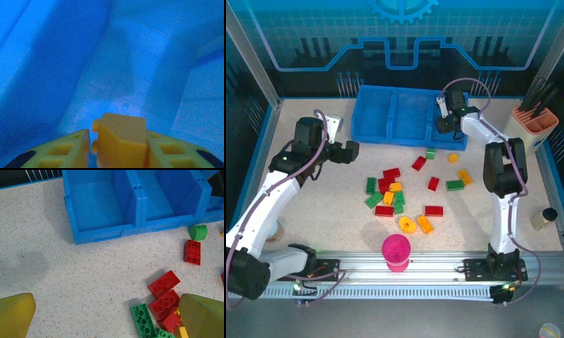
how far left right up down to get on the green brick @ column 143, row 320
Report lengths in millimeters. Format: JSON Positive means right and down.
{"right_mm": 75, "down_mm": 188}

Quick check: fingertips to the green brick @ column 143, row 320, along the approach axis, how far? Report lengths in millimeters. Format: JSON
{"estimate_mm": 125}

